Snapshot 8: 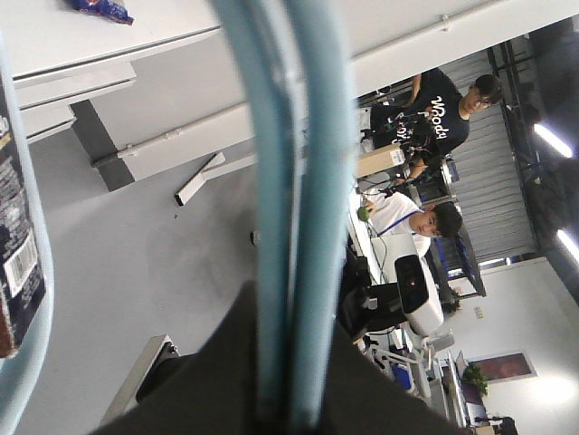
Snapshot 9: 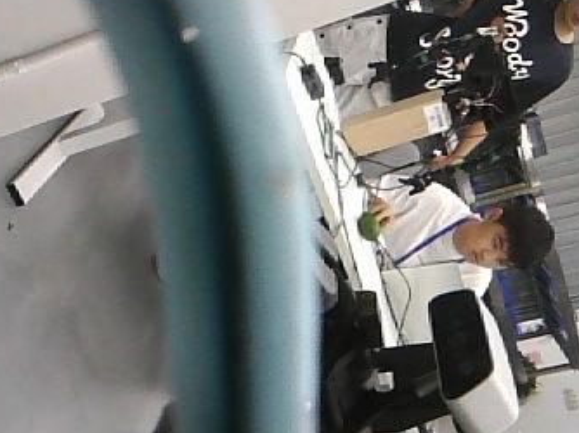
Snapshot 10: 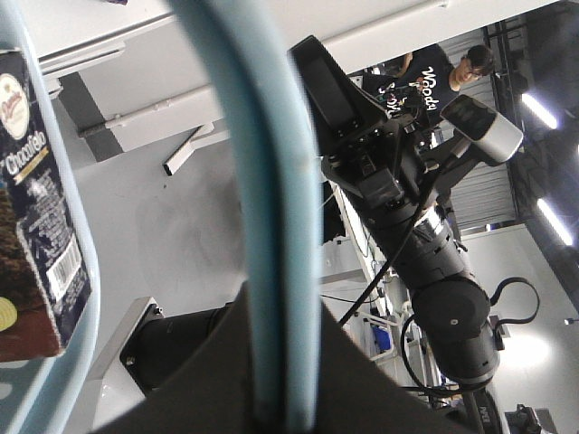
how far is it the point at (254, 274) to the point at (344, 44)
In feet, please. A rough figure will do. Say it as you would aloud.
Four feet
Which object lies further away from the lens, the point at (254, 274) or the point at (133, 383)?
The point at (133, 383)
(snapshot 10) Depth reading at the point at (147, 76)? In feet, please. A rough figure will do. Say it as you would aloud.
Five feet
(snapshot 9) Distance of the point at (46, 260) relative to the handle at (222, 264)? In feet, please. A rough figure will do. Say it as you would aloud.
Seven feet
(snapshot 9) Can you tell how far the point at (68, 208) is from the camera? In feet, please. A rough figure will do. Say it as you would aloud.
Seven feet
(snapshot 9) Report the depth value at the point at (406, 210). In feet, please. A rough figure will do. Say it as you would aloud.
Eight feet
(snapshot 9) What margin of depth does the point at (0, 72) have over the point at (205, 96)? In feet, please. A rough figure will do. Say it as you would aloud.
Five feet
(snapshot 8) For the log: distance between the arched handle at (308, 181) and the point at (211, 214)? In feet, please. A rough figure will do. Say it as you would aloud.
Seven feet
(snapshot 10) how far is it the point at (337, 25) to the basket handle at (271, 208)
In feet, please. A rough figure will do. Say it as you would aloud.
Four feet
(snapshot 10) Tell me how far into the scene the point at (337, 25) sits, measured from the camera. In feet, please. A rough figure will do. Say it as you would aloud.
Four feet
